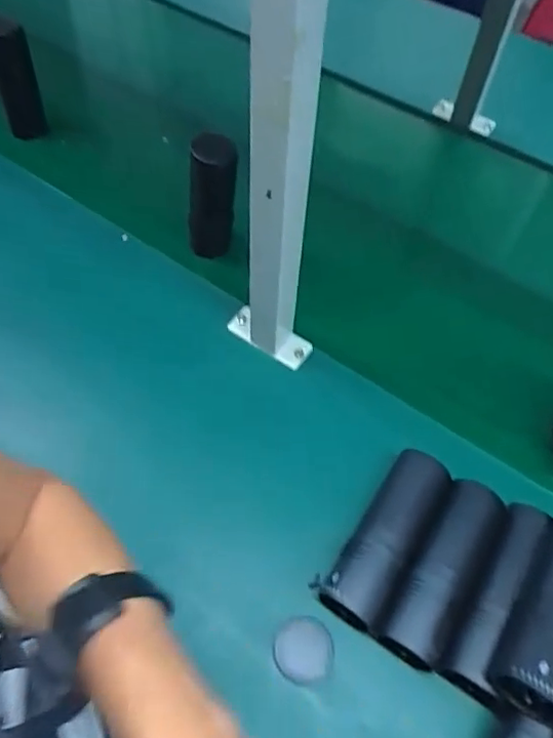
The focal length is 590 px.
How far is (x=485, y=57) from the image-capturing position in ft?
2.958

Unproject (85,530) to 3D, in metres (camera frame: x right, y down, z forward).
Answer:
(-0.129, 0.107, 0.405)

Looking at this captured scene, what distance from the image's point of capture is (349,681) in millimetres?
528

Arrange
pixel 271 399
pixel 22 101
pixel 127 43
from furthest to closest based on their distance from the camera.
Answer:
pixel 127 43
pixel 22 101
pixel 271 399

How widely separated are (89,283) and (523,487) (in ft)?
1.824

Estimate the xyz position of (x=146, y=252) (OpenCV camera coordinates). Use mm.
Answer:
(-170, -153, 755)

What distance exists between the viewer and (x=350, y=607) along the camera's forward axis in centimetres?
50.9

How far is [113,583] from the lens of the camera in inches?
14.00

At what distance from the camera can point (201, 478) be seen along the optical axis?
26.62 inches

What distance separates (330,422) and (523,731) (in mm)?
333

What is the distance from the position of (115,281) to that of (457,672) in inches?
21.81

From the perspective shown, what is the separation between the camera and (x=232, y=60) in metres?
1.128

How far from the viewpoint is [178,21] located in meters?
1.146

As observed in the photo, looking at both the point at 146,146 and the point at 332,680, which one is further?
the point at 146,146

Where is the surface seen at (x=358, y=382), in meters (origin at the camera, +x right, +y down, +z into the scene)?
(0.097, 0.015, 0.700)

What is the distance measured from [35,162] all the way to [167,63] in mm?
493

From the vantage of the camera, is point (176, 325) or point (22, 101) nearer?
point (176, 325)

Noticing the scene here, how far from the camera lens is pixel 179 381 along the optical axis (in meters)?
0.708

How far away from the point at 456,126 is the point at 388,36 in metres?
0.346

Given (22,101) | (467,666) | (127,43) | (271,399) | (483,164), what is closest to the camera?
(467,666)

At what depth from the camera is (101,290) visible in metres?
0.735

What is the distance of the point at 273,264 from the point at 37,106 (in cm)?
55.5

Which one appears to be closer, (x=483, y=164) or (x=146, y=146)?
(x=146, y=146)
